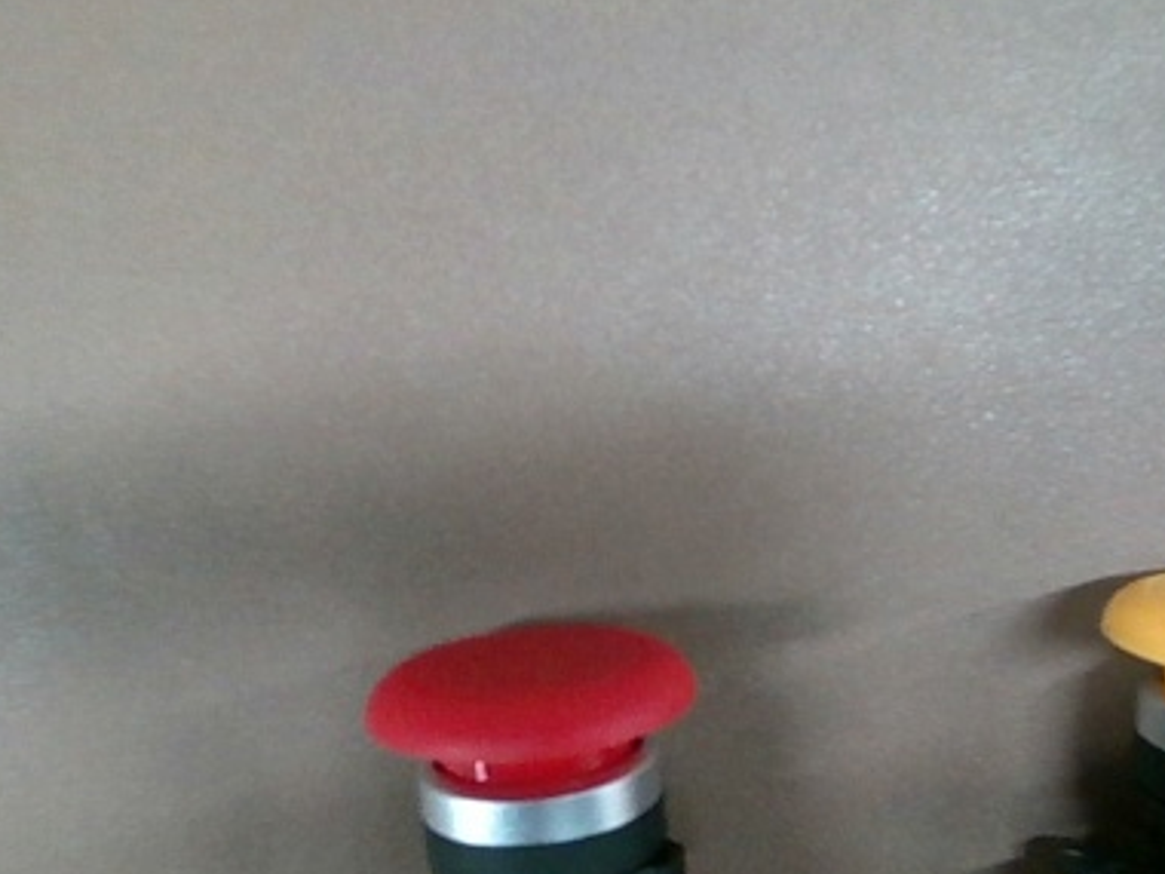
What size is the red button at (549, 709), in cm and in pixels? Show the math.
Physical span: about 3.8 cm
Edges: (366, 709), (685, 709)
Span in pixels = 685 - 366 = 319 px
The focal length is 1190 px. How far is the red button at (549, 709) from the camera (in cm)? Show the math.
Distance = focal length * physical span / span in pixels = 1190 * 3.8 / 319 = 14.2 cm
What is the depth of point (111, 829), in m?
0.17
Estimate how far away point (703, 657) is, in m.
0.16
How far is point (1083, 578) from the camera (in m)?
0.15
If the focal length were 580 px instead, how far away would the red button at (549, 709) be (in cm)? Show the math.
Distance = focal length * physical span / span in pixels = 580 * 3.8 / 319 = 6.9 cm
